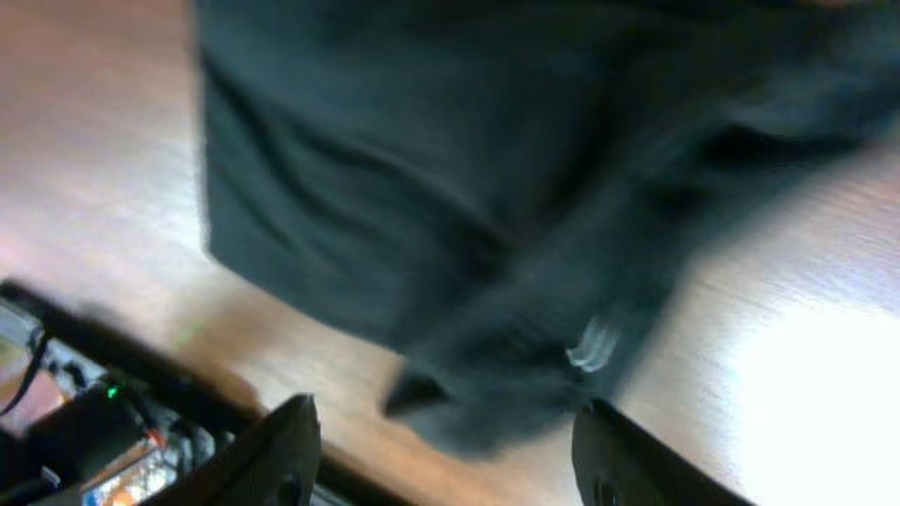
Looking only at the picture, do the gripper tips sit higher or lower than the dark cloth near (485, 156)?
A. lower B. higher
A. lower
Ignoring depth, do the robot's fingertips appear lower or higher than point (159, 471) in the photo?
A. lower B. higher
B. higher
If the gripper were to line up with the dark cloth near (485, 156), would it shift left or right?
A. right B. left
A. right
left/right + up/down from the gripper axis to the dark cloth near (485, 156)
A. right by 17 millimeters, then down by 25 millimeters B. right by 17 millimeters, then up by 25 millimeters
B. right by 17 millimeters, then up by 25 millimeters
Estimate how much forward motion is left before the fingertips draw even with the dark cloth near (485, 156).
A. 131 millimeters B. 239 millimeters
A. 131 millimeters
